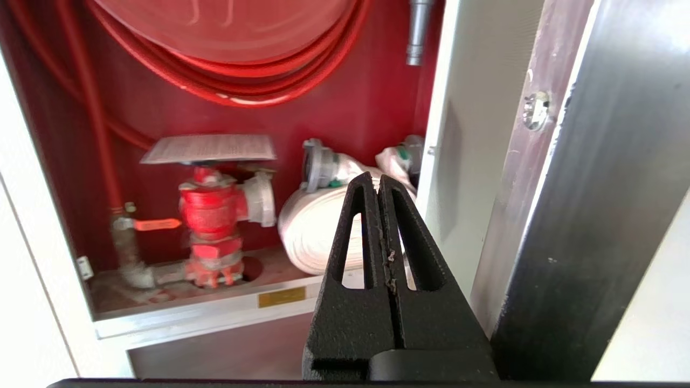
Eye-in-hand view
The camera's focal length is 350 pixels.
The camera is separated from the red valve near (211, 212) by 0.609 m.
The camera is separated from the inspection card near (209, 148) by 0.570 m.
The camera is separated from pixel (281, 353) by 0.745 m.
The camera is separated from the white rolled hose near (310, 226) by 0.682 m.
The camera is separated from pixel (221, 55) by 0.488 m.
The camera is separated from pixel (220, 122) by 0.663 m.
